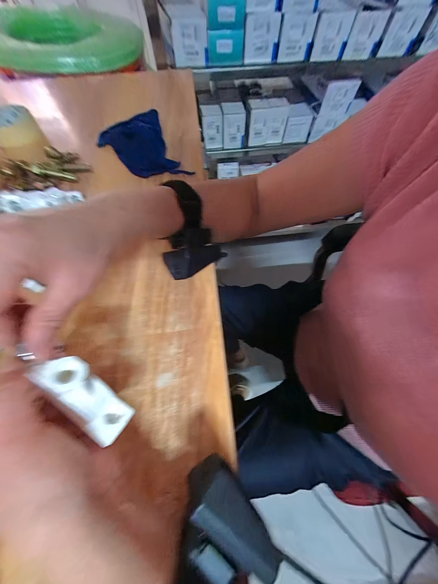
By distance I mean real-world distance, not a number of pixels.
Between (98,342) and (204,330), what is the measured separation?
0.113 meters

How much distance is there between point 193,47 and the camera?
0.532 meters

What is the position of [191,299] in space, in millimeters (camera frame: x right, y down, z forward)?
(-32, 9, 238)

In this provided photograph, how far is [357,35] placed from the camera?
0.533 m

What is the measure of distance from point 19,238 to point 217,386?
0.593ft

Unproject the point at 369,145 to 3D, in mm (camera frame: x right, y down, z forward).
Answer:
(126, -123, 170)

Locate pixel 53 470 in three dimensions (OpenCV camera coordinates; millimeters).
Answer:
(-88, 95, 108)

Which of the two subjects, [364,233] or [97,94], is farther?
[97,94]

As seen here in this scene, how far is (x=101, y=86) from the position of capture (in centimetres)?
57.5

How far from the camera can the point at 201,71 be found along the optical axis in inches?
23.00

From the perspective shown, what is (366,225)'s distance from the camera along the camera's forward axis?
0.659 feet

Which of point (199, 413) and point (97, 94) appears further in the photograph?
point (97, 94)

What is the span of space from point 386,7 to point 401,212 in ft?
2.511

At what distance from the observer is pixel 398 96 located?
154mm

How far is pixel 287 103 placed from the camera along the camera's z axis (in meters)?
0.679

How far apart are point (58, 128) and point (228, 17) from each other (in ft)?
1.912

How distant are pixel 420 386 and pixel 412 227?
12.6 cm

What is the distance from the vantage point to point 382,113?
0.533ft

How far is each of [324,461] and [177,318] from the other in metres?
0.381

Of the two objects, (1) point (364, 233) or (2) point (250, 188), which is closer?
(1) point (364, 233)

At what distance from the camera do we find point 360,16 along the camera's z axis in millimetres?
505

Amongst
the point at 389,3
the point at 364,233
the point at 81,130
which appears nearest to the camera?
the point at 364,233

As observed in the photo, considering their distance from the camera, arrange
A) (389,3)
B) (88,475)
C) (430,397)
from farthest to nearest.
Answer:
(389,3) → (430,397) → (88,475)
